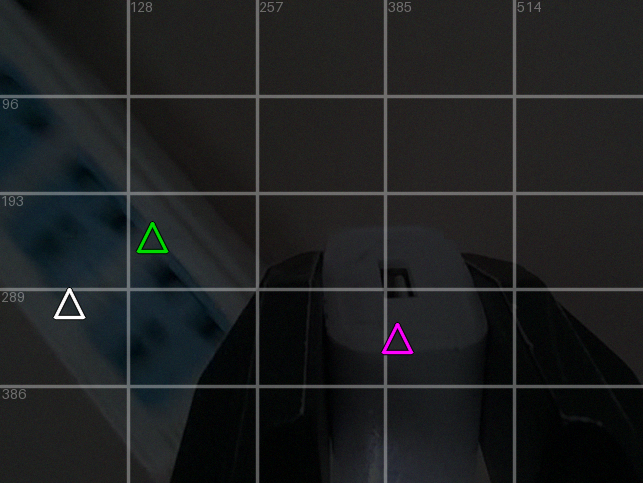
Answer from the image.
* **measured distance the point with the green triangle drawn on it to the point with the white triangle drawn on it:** 3.2 cm
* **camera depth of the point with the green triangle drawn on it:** 17.9 cm
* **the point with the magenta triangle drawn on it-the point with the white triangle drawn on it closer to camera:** The point with the magenta triangle drawn on it
